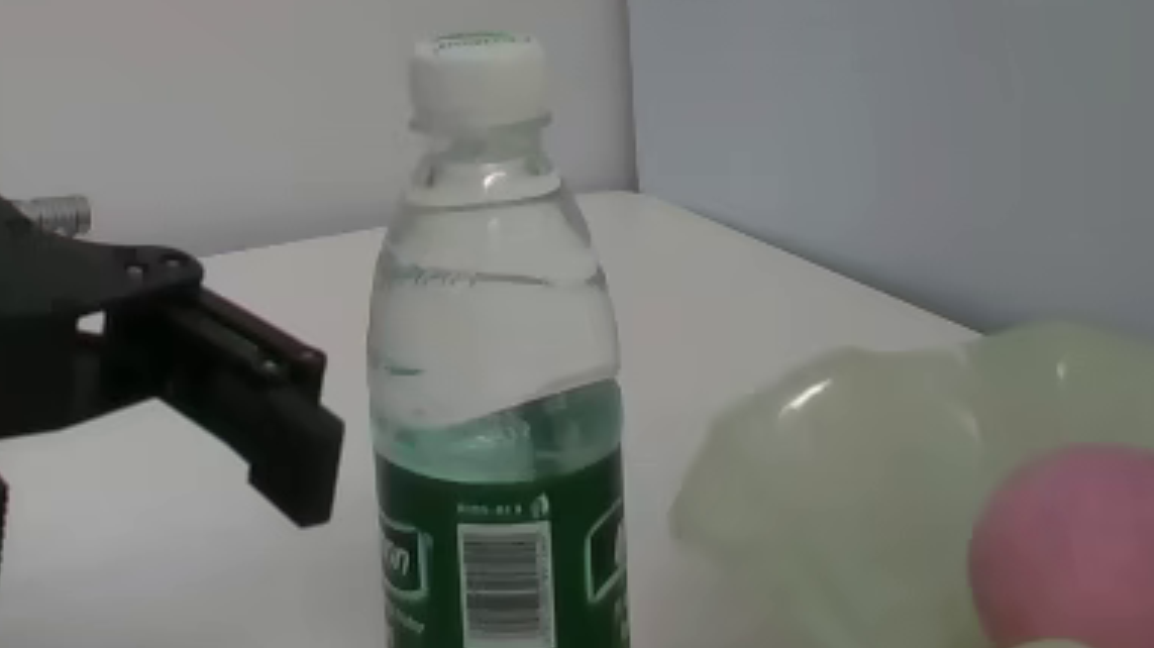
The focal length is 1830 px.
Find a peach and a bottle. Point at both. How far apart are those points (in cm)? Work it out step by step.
Peach: pixel (1113, 570), depth ≈ 43.5 cm
Bottle: pixel (504, 452), depth ≈ 41.7 cm
Offset in the image plane ≈ 14.8 cm
Depth offset = 43.5 − 41.7 = 1.8 cm
Distance = √(offset in the image plane² + depth offset²) = √(14.8² + 1.8²) = 14.9 cm
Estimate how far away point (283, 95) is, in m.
0.92
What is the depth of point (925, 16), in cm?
73.8
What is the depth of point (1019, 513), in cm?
45.7
